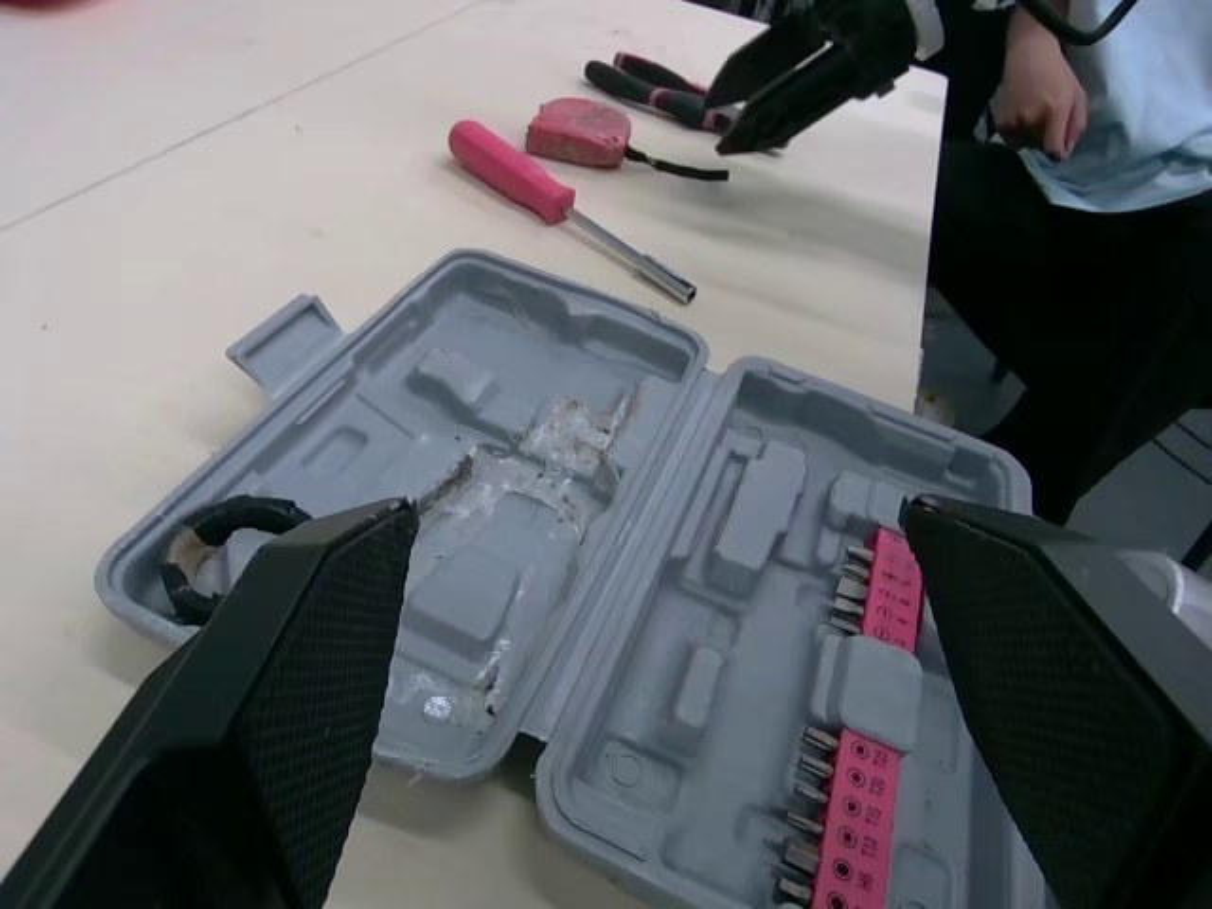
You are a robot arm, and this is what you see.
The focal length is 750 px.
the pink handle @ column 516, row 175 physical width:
1 inch.
